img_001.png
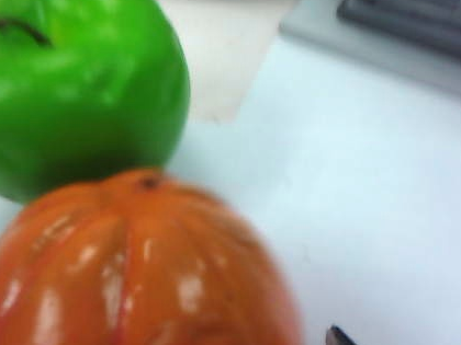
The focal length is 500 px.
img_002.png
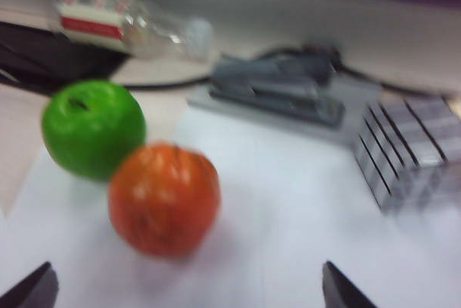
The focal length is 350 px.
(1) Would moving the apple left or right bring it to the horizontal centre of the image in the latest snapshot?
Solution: right
